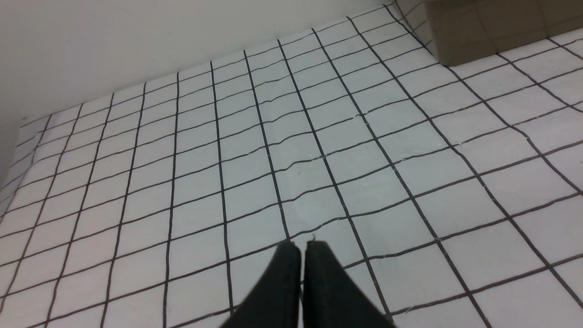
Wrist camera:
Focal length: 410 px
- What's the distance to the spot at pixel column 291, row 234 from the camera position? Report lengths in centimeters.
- approx. 29.8 centimeters
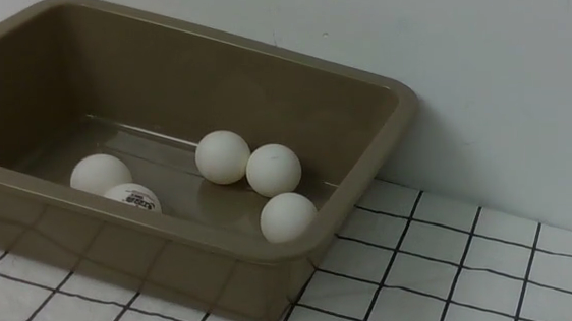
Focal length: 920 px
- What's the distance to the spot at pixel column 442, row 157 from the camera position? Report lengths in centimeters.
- approx. 71.1 centimeters
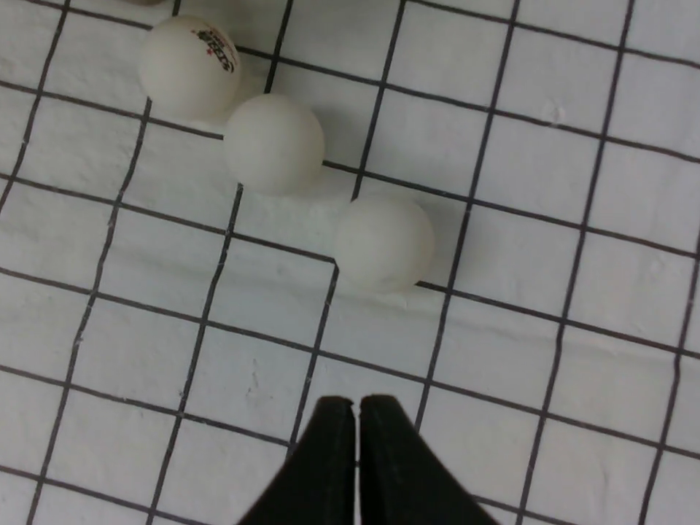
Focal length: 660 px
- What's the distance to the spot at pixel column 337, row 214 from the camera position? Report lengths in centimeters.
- approx. 28.5 centimeters
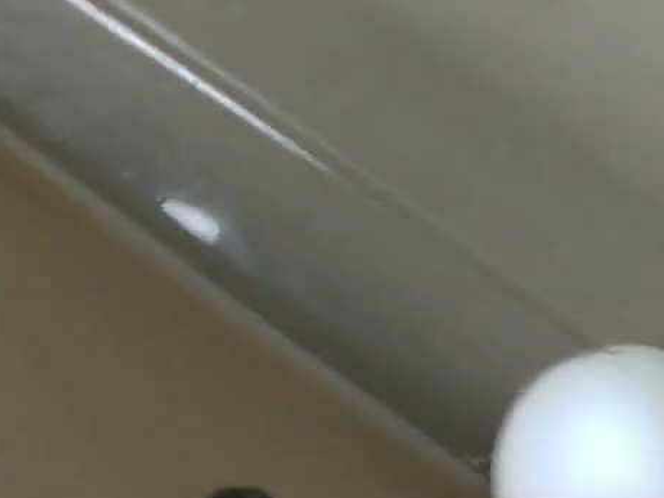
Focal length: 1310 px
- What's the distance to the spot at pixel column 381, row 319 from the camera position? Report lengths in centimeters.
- approx. 23.6 centimeters
